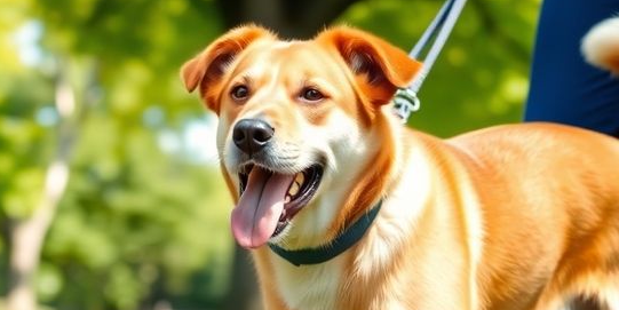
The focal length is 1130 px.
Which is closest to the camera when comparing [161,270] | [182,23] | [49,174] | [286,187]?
[286,187]

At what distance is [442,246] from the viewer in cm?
264

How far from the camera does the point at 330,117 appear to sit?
259cm

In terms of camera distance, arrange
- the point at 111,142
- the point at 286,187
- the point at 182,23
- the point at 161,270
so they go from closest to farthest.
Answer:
the point at 286,187
the point at 182,23
the point at 111,142
the point at 161,270

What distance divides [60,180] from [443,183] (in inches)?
1237

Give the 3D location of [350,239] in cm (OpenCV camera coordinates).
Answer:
(9, 19, 257)

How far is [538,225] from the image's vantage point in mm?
2950

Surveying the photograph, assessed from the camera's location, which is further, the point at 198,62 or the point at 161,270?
the point at 161,270

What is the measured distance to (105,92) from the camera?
3072 centimetres

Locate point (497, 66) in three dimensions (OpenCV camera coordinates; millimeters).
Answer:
(2853, -1337, 17422)

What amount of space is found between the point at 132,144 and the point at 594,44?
37316 mm

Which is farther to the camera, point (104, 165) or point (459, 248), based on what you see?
point (104, 165)

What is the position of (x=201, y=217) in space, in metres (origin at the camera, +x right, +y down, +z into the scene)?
(-4.29, 2.51, 44.77)

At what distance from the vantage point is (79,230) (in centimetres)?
4246

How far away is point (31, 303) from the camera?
32.9 metres

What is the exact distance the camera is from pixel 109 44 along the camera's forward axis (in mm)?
19746

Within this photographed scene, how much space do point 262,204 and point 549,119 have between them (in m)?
1.35

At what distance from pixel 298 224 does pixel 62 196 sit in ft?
131

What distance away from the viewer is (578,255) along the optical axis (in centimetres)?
303

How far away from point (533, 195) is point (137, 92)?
76.6ft

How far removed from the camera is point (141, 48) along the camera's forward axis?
65.4 feet

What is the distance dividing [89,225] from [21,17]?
65.8ft

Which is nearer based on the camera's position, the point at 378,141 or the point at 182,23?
the point at 378,141
